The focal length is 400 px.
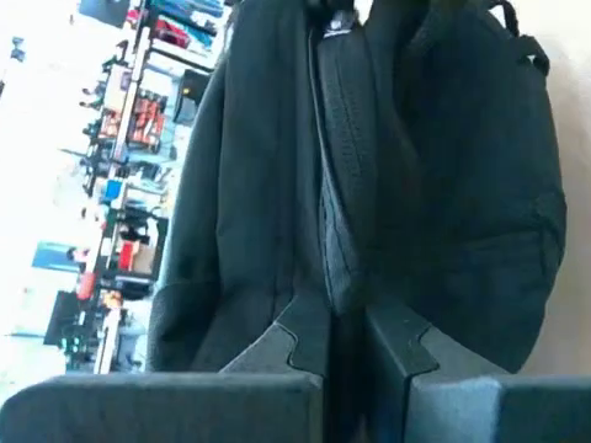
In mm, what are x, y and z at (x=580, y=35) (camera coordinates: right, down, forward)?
(138, -90, 188)

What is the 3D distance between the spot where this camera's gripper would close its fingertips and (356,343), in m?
0.025

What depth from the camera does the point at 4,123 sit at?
3.443 m

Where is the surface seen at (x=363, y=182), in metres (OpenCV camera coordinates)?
(0.017, -0.009, 0.096)

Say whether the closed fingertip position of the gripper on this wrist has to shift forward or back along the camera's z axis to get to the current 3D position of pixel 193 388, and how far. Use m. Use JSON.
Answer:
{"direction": "back", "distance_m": 0.075}

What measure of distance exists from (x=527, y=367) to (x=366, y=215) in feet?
0.452

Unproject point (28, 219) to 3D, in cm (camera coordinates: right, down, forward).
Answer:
(-232.1, -1.6, 350.4)

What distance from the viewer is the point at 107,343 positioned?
114.23 inches

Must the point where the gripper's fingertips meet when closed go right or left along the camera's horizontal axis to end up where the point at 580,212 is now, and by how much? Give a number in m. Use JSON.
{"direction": "right", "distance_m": 0.113}

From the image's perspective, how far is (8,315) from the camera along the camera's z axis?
3.419 meters

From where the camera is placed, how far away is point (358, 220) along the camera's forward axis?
93 millimetres

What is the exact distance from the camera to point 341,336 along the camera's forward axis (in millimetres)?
85

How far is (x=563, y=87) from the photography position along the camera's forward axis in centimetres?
19.0

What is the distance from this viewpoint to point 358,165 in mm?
97

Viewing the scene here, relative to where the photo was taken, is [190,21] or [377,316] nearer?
[377,316]

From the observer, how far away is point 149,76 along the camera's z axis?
3.526 meters

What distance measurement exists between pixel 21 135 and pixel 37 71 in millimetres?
574

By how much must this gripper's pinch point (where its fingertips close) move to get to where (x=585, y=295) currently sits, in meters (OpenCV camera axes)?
(0.108, 0.011, 0.053)

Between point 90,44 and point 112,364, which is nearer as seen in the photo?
point 112,364

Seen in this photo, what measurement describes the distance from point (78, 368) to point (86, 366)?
0.301 feet

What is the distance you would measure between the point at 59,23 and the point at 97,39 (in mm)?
316

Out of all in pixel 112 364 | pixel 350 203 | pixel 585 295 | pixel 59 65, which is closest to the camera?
pixel 350 203

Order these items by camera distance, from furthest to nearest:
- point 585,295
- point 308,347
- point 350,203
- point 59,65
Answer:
point 59,65 > point 585,295 > point 350,203 > point 308,347

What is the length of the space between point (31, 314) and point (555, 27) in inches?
165.34

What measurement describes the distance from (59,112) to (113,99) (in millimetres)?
552

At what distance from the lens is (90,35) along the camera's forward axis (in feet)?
11.775

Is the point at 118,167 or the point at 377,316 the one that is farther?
the point at 118,167
